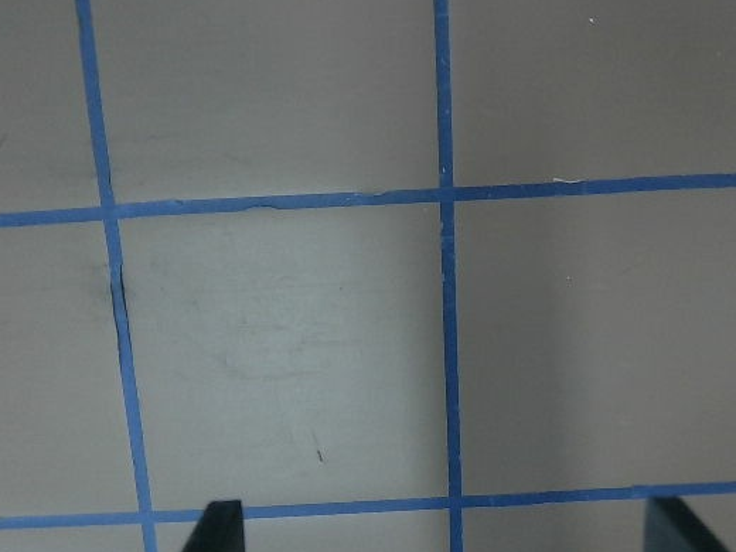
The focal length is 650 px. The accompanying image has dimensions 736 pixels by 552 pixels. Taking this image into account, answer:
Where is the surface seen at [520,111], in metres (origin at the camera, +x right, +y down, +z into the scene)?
(0.106, -0.115, 0.453)

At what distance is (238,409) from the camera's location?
49.8cm

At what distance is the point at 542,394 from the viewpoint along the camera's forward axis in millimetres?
490

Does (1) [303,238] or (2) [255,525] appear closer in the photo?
(1) [303,238]

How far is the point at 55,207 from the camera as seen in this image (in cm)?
47.3

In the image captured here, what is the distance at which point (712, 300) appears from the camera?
47.3cm

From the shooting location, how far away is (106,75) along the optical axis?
45.5cm

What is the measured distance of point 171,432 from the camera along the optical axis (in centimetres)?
50.2

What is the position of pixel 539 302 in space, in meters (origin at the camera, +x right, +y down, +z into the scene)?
(0.126, 0.019, 0.477)

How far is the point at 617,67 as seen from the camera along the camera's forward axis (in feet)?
1.462

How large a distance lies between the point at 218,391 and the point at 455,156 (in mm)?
246

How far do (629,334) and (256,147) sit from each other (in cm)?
30.3

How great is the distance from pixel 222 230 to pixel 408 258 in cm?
13.5

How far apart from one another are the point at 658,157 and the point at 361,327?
0.803 ft

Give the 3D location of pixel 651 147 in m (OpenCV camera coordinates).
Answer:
(0.200, -0.090, 0.455)

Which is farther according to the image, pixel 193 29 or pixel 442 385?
pixel 442 385

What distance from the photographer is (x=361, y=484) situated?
50.6cm

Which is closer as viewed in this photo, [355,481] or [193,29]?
[193,29]

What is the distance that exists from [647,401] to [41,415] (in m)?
0.457

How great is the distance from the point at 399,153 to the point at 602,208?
0.150 m

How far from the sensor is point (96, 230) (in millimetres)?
475
